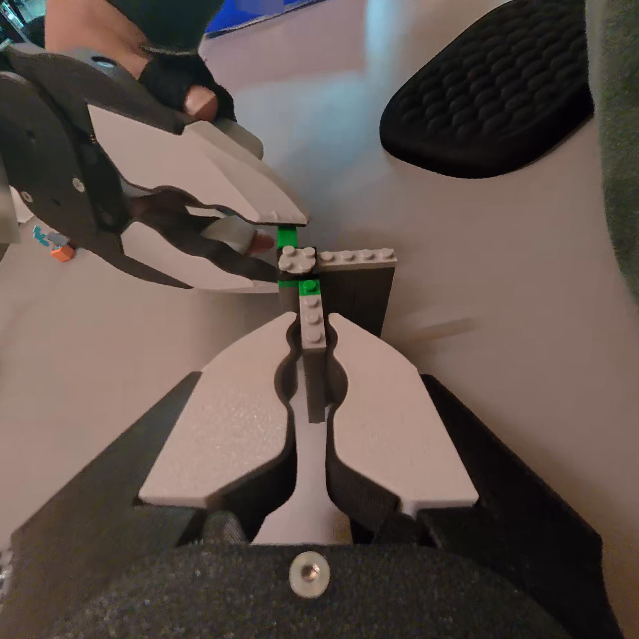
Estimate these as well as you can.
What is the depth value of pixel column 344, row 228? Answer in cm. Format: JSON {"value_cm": 24.3}
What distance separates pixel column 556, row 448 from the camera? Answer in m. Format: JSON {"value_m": 0.138}
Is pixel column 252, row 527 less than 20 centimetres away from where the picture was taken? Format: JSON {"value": true}
